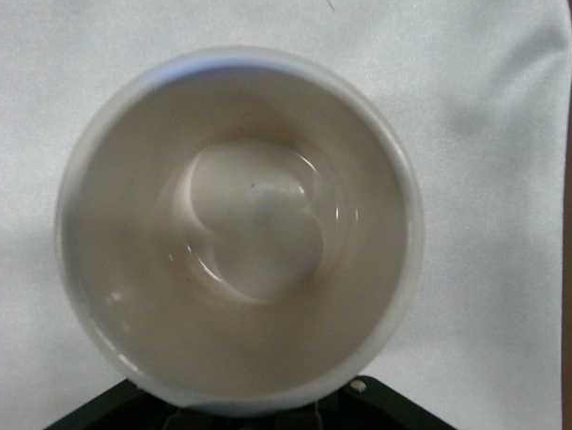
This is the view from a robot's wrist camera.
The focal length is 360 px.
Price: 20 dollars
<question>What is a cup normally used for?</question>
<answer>Holding drinks</answer>
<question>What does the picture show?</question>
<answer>A pale, round cup seen from above on a light, satiny cloth, with dark gripper parts at the bottom edge.</answer>
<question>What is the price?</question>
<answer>The price is 20 dollars.</answer>
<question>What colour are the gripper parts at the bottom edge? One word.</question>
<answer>Black</answer>
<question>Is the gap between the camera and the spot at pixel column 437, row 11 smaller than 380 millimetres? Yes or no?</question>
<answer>yes</answer>
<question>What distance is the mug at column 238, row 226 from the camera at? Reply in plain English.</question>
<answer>Approximately 173 millimetres.</answer>
